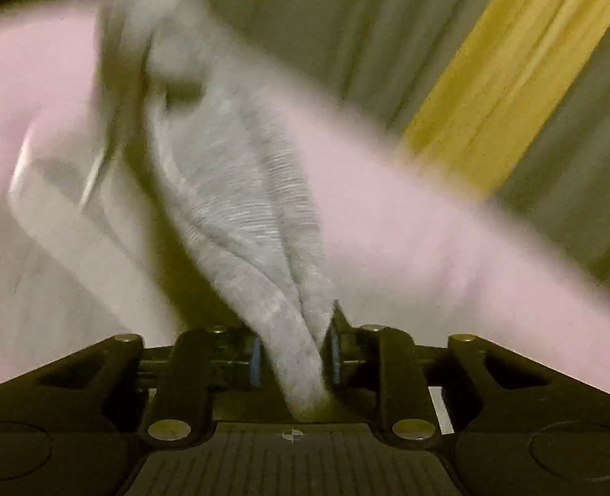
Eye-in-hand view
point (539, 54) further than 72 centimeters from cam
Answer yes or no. yes
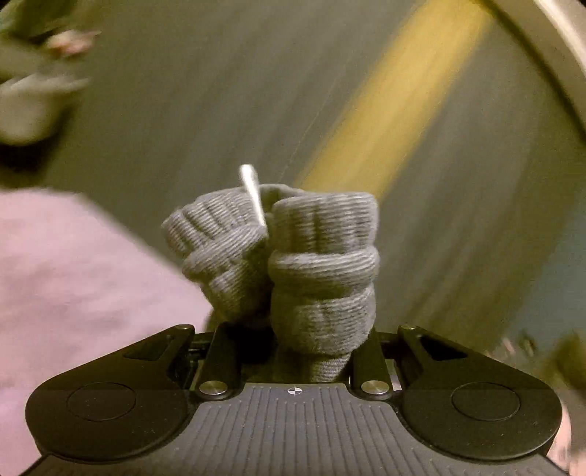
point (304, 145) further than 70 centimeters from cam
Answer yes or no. yes
